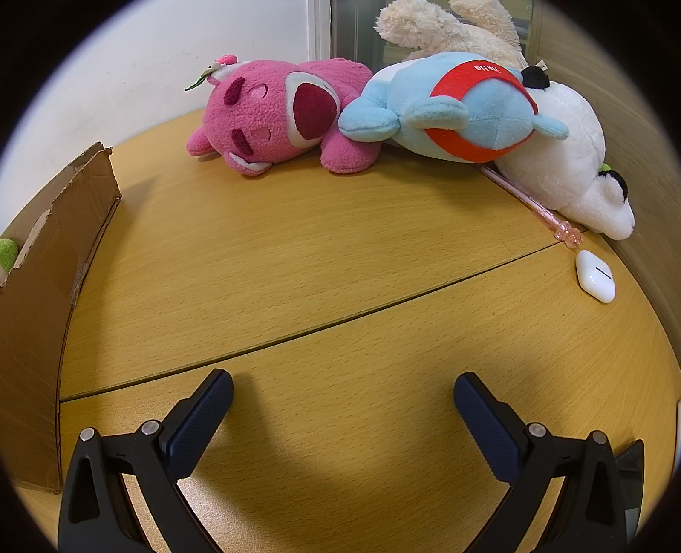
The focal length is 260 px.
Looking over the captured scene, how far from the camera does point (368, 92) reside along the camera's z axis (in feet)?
0.648

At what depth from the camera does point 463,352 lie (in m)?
0.122

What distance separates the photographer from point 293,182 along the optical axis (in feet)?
0.744

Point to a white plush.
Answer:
(571,156)

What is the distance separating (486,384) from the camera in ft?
0.360

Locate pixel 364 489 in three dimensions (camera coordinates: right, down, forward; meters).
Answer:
(0.010, 0.088, 0.081)

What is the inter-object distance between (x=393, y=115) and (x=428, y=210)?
0.269 ft

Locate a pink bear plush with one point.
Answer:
(277, 114)

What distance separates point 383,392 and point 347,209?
0.448ft

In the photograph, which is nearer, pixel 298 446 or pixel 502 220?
pixel 298 446

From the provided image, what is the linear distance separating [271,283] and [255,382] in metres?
0.061

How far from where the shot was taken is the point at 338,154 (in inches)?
8.74

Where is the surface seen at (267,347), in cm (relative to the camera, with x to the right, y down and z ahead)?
(-3.7, 3.6, 12.5)

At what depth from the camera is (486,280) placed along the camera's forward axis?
15.4 centimetres

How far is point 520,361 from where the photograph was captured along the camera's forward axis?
0.116m

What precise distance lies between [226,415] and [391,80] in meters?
0.262

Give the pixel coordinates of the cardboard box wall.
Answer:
[42,298]

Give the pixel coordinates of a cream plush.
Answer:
[447,30]

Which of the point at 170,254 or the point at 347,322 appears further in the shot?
the point at 170,254

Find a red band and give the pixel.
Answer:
(445, 87)

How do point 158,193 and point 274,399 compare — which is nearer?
point 274,399

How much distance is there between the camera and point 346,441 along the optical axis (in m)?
0.096

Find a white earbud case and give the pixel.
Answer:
(595, 275)
